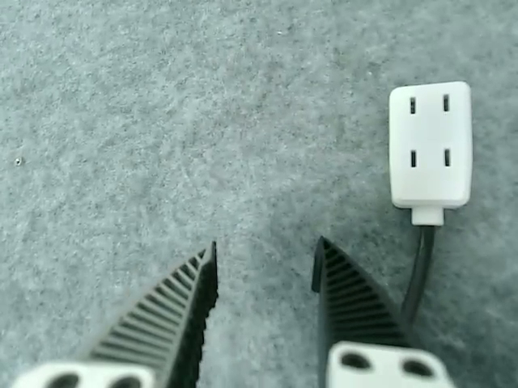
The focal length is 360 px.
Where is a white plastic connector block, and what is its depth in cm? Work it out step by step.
Pixel: (430, 132)
Edges: (430, 84), (430, 225)
Span in pixels = 225 - 84 = 141 px
Real span ≈ 5.6 cm
Depth = focal length · real span / span in pixels = 360 · 5.6 / 141 = 14.3 cm
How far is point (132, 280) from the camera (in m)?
0.182
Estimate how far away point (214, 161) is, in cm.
19.1
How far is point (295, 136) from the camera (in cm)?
18.3
